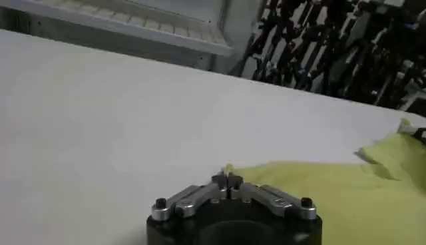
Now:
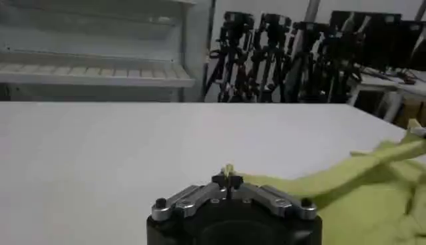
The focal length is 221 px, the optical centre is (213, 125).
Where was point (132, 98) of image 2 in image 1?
[158, 56]
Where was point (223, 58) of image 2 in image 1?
[269, 30]
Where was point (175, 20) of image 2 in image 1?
out of view
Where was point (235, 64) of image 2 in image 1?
[283, 40]
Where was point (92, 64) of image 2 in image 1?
[121, 9]
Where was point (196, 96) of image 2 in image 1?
[229, 67]
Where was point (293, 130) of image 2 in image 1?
[361, 140]
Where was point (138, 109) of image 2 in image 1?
[168, 72]
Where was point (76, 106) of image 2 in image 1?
[91, 54]
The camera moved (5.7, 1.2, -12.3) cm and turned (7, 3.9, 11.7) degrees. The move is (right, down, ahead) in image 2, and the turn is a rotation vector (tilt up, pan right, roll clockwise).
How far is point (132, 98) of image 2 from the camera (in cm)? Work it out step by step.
Same point in image 1: (158, 56)
Lens distortion: small
Corrected for the turn = (158, 56) rotated by (-7, -3.9, -11.7) degrees = (133, 97)
Shift in x = 133 - 132 = 1 px, too small to triangulate
Depth ≈ 132.5 cm
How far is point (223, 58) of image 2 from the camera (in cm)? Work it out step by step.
Same point in image 1: (269, 30)
Lens distortion: small
Corrected for the turn = (269, 30) rotated by (-7, -3.9, -11.7) degrees = (235, 54)
Shift in x = 235 - 223 = 12 px
Pixels from centre = 235 - 213 = 22 px
Depth = (focal length * move right - pixels from centre * move ahead) / shift = (221 * 5.7 - 22 * (-12.3)) / 12 = (1259.7 - (-270.6)) / 12 = 1530.3 / 12 = 127.5 cm
